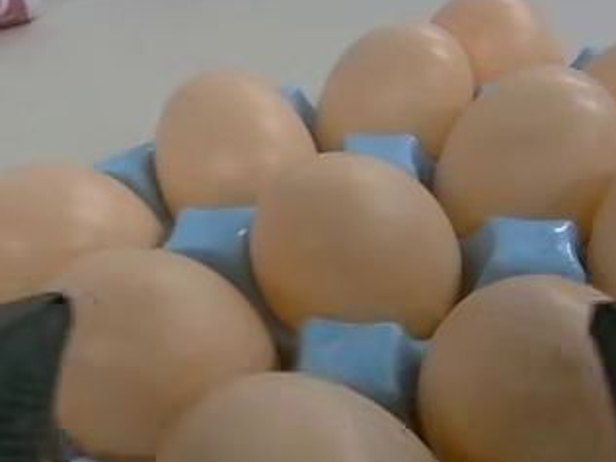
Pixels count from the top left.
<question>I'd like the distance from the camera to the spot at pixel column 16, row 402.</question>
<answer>7.9 cm</answer>
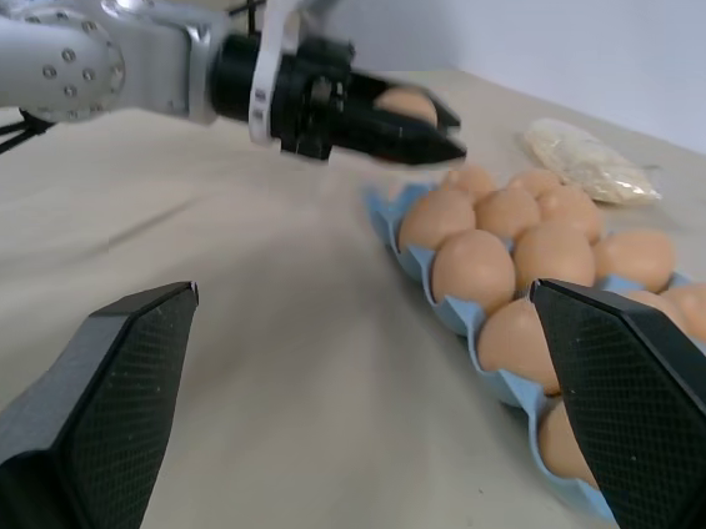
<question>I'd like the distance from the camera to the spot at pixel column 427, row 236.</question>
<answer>26.4 cm</answer>
